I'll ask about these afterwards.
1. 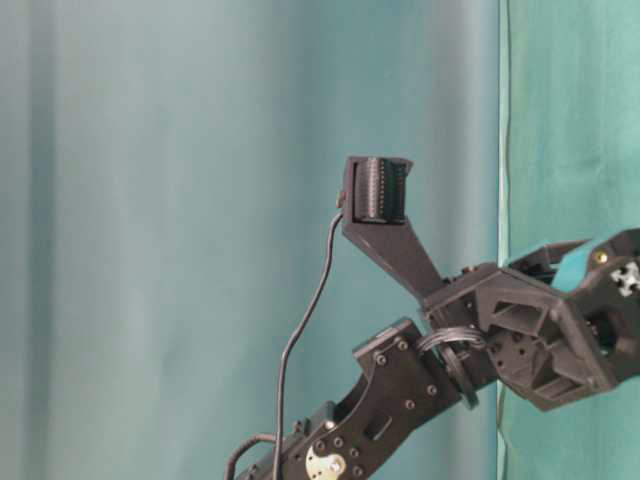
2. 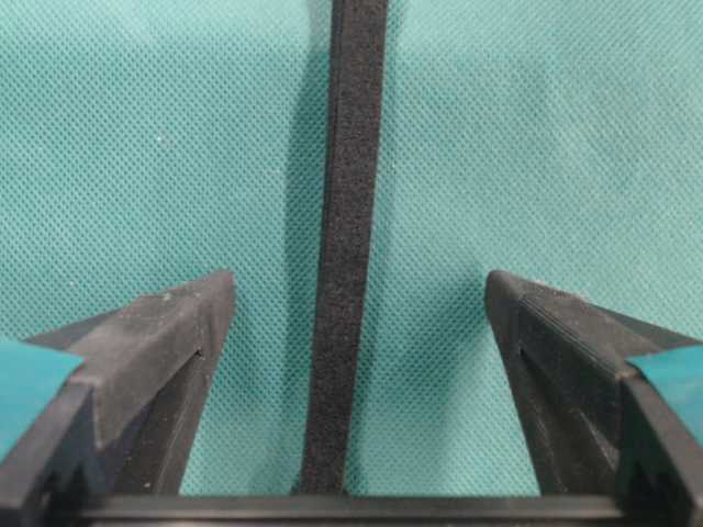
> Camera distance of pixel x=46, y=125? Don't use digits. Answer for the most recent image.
Six inches
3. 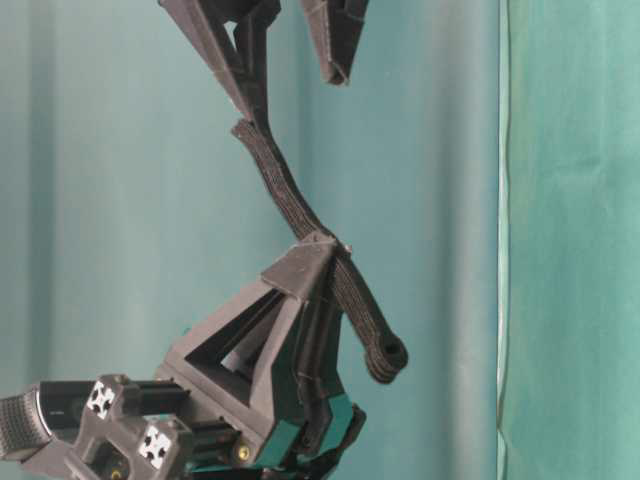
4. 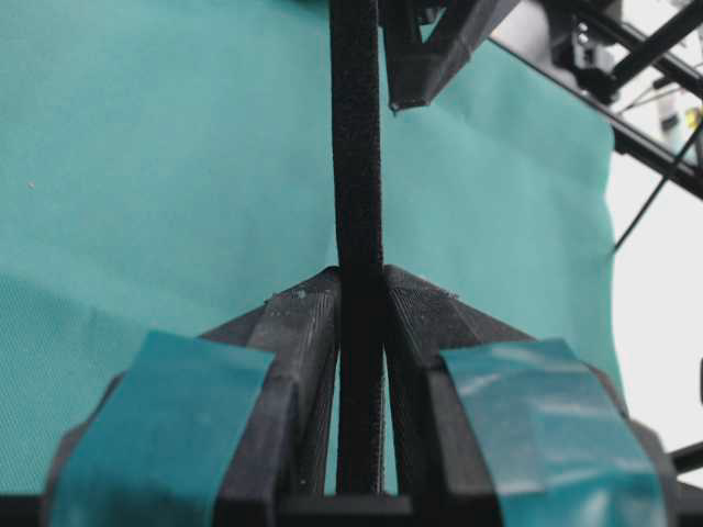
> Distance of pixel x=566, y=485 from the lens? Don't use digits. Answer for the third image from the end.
Five inches
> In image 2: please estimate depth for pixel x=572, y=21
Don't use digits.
Six inches
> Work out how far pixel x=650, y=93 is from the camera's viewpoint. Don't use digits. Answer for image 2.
Six inches
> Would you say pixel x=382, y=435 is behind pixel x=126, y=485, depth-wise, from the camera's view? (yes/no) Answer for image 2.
Yes
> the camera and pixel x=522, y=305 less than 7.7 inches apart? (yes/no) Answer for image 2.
Yes
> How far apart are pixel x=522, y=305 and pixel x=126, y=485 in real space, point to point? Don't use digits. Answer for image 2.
Three inches
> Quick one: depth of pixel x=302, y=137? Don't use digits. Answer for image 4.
Twenty inches
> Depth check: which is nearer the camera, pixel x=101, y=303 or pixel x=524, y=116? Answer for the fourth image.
Pixel x=101, y=303
